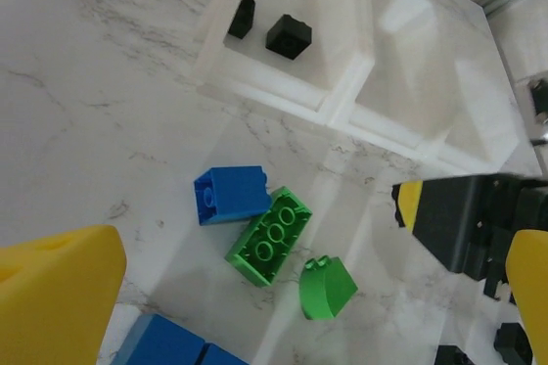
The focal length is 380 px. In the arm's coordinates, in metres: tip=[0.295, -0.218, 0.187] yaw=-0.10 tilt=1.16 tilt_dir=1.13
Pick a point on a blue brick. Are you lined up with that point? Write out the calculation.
Blue brick: at (233, 194)
Going straight down, the gripper lands at: (129, 300)
Error right in the picture ≈ 0.042 m
Error up in the picture ≈ 0.064 m
Picture right, in the arm's axes = (cos(yaw), sin(yaw)) = (cos(-0.10), sin(-0.10)) = (0.995, -0.100)
Picture up, in the arm's axes = (-sin(yaw), cos(yaw)) = (0.100, 0.995)
Move = error right × picture right + error up × picture up = 0.042 × (0.995, -0.100) + 0.064 × (0.100, 0.995) = (0.048, 0.059) m
New position = tip + move = (0.295, -0.218) + (0.048, 0.059) = (0.343, -0.159) m
Length of the move = √(0.048² + 0.059²) = 0.076 m
Lined up (within 0.02 m)? 0.076 ≥ 0.02, so no
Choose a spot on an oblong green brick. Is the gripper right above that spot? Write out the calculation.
Oblong green brick: at (269, 236)
Going straight down, the gripper lands at: (129, 300)
Error right in the picture ≈ 0.077 m
Error up in the picture ≈ 0.045 m
Picture right, in the arm's axes = (cos(yaw), sin(yaw)) = (cos(-0.10), sin(-0.10)) = (0.995, -0.100)
Picture up, in the arm's axes = (-sin(yaw), cos(yaw)) = (0.100, 0.995)
Move = error right × picture right + error up × picture up = 0.077 × (0.995, -0.100) + 0.045 × (0.100, 0.995) = (0.081, 0.037) m
New position = tip + move = (0.295, -0.218) + (0.081, 0.037) = (0.376, -0.181) m
Length of the move = √(0.081² + 0.037²) = 0.089 m
Lined up (within 0.02 m)? 0.089 ≥ 0.02, so no
